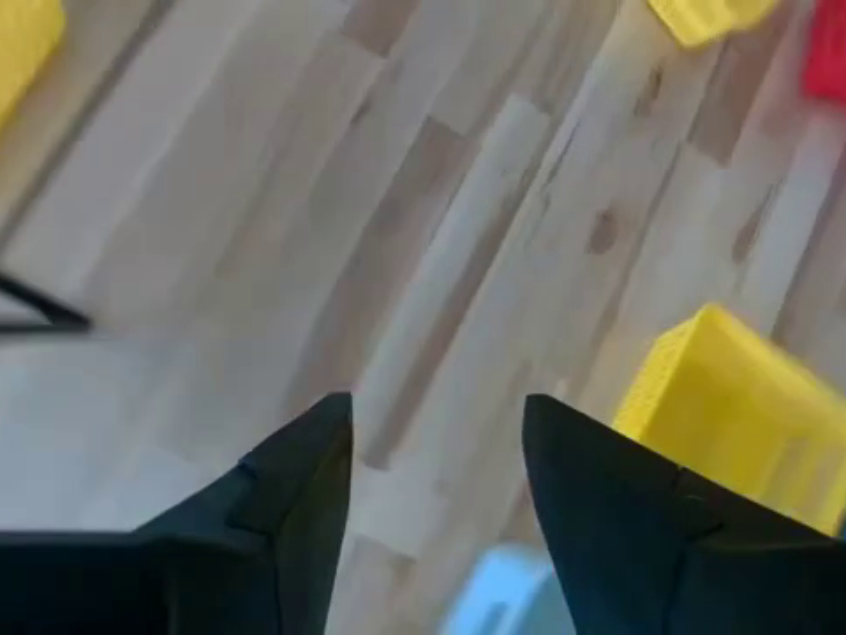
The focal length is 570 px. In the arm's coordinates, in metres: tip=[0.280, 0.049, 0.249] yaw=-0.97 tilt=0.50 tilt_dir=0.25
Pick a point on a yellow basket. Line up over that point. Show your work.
Yellow basket: pixel (728, 406)
Spot straight below the gripper: (338, 402)
Offset right in the image ≈ 0.289 m
Offset up in the image ≈ -0.004 m
Image right, in the arm's axes = (cos(yaw), sin(yaw)) = (cos(-0.97), sin(-0.97)) = (0.565, -0.825)
Image up, in the arm's axes = (-sin(yaw), cos(yaw)) = (0.825, 0.565)
Move = offset right × image right + offset up × image up = 0.289 × (0.565, -0.825) + (-0.004) × (0.825, 0.565) = (0.160, -0.241) m
Target = tip + move = (0.280, 0.049) + (0.160, -0.241) = (0.440, -0.192) m
Distance to move = √(0.160² + (-0.241)²) = 0.289 m
Lined up to begin with (within 0.02 m)? 0.289 ≥ 0.02, so no
